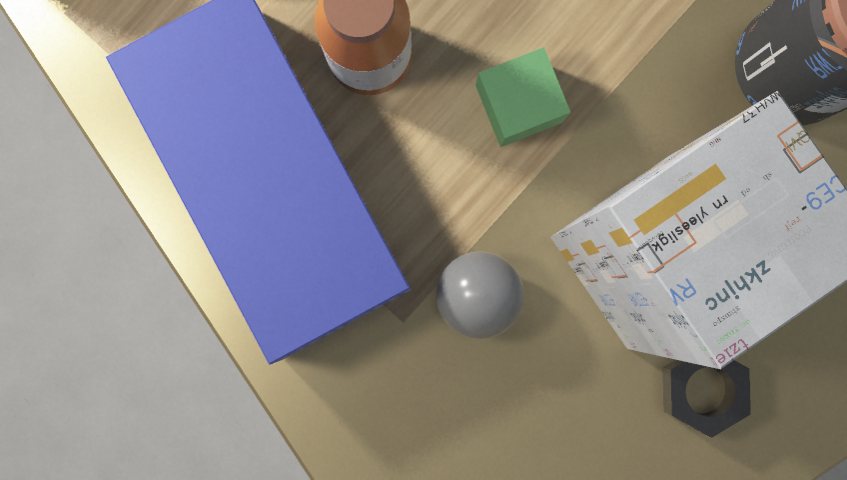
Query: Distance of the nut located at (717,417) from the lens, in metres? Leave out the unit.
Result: 0.593
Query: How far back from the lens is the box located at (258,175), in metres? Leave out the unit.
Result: 0.560
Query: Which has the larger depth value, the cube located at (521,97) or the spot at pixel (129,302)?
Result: spot at pixel (129,302)
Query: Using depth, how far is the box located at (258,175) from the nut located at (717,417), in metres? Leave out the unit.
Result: 0.250
